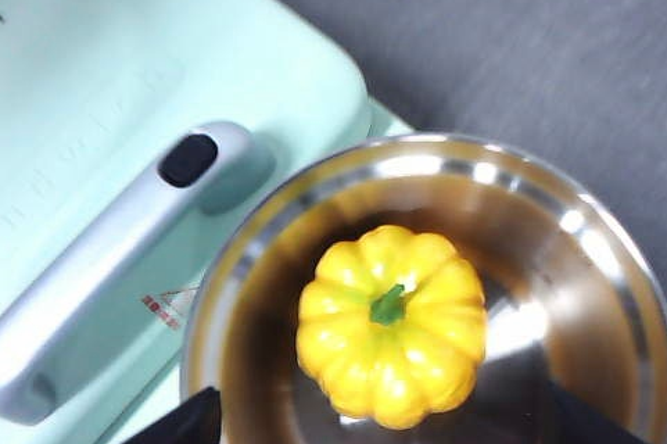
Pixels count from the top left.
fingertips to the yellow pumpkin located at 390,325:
11.2 cm
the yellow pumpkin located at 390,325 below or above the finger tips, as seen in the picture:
above
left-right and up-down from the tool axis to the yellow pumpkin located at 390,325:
right: 0.4 cm and down: 3.7 cm
